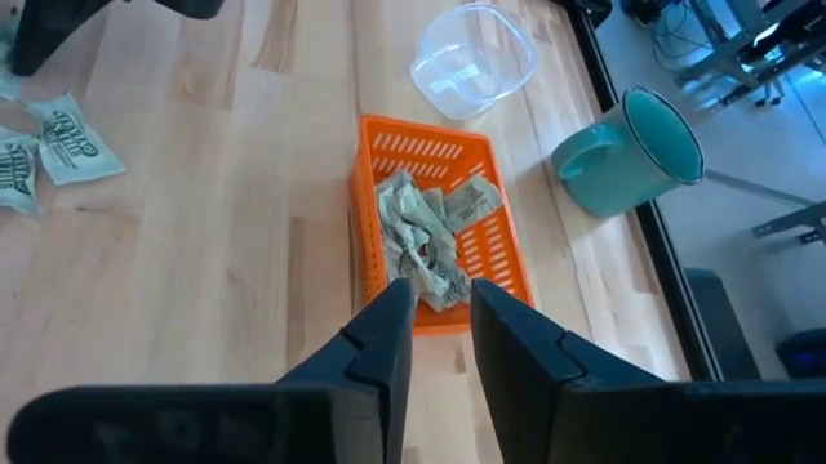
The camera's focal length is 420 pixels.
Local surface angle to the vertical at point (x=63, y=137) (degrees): 89
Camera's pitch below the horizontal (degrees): 53
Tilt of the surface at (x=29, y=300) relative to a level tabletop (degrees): 0
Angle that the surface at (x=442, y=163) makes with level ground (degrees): 79
